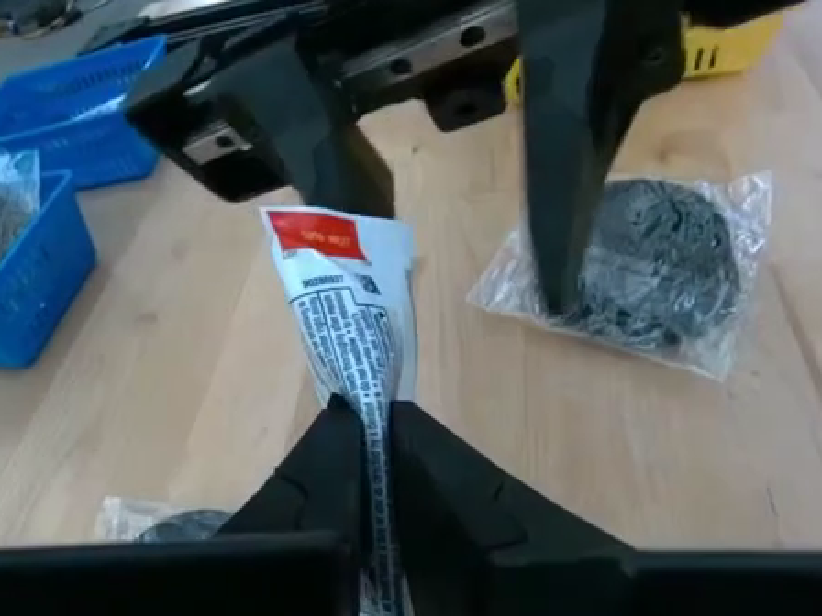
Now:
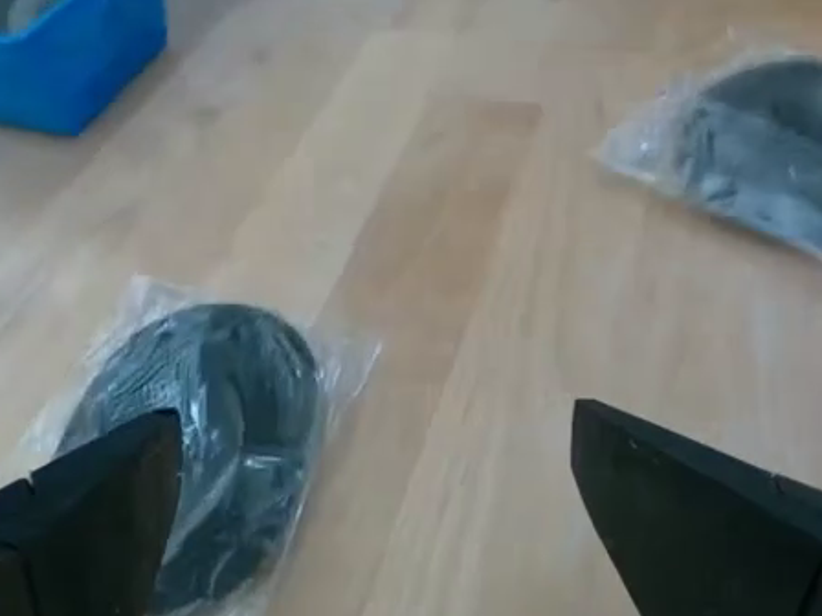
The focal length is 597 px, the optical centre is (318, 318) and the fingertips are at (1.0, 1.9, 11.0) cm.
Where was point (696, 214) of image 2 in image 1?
[562, 338]
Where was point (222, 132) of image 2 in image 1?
[160, 337]
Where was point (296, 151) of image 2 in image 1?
[226, 343]
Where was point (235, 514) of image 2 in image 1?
out of view
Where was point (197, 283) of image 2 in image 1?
[163, 494]
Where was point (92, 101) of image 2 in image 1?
[38, 334]
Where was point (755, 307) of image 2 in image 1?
[620, 416]
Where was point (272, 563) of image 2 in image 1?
out of view
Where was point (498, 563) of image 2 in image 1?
out of view
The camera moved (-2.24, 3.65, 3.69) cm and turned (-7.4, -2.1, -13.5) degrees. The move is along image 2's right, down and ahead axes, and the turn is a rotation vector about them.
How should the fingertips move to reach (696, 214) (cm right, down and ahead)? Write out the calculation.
In image 1: (562, 338)
Lens distortion: small
Without the rotation = (562, 338) rotated by (7.4, 2.1, 13.5) degrees = (585, 321)
Parallax in x = 585 - 696 = -111 px
Pixels from centre = 585 - 318 = 267 px
Depth = (focal length × move right - pixels from centre × move ahead) / parallax = (597 × (-2.24) - 267 × 3.69) / (-111) = (-1337.28 - 985.23) / (-111) = -2322.51 / (-111) = 20.9 cm
Right of the camera ≈ 13.4 cm
Down from the camera ≈ -3.7 cm
From the fingertips = (right, down, depth) - fingertips = (13.4, -3.7, 20.9) - (1.0, 1.9, 11.0) = (12.4, -5.6, 9.9) cm
Would the fingertips close on that exact spot? no
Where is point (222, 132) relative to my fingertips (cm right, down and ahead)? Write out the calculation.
In image 1: (160, 337)
Lens distortion: small
Without the rotation = (160, 337) rotated by (7.4, 2.1, 13.5) degrees = (191, 226)
Parallax in y = 226 - 132 = 94 px
Pixels from centre = 226 - 318 = -92 px
Depth = (focal length × move down - pixels from centre × move ahead) / parallax = (597 × 3.65 - (-92) × 3.69) / 94 = (2179.05 - (-339.48)) / 94 = 2518.53 / 94 = 26.8 cm
Right of the camera = (x - centre x) × depth / focal length = (222 - 318) × 26.8 / 597 = -4.3 cm
Down from the camera = (y - centre y) × depth / focal length = (132 - 318) × 26.8 / 597 = -8.3 cm
From the fingertips = (right, down, depth) - fingertips = (-4.3, -8.3, 26.8) - (1.0, 1.9, 11.0) = (-5.3, -10.2, 15.8) cm
Would the fingertips close on that exact spot? no
